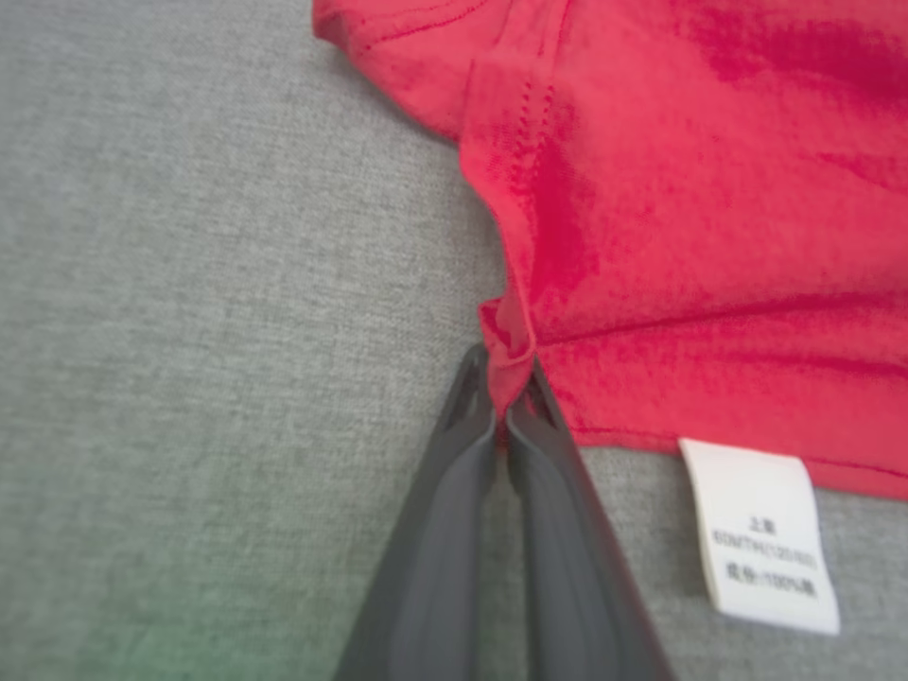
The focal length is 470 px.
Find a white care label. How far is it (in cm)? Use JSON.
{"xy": [759, 534], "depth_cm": 8.2}
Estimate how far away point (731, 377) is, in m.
0.101
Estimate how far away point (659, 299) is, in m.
0.100
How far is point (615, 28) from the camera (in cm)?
13.3
